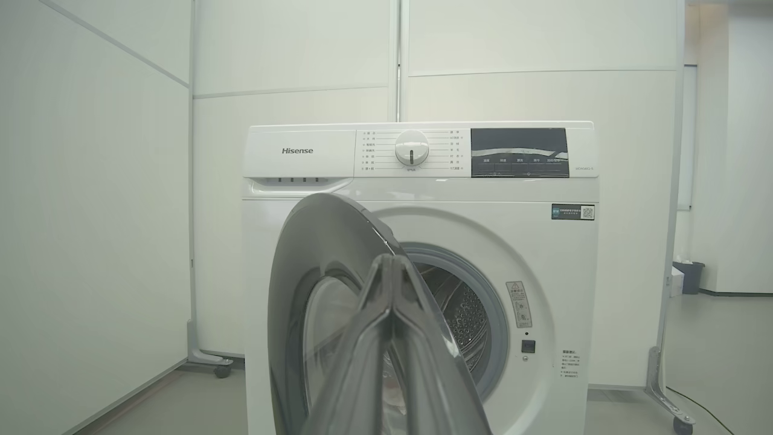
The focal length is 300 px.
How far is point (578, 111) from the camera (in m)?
0.935
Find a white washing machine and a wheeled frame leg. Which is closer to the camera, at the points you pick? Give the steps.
White washing machine: pixel (479, 189), depth ~ 44.2 cm
Wheeled frame leg: pixel (197, 357), depth ~ 113.7 cm
Comparison: 44.2 < 113.7
Answer: white washing machine
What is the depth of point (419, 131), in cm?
46.2
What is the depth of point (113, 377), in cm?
83.1
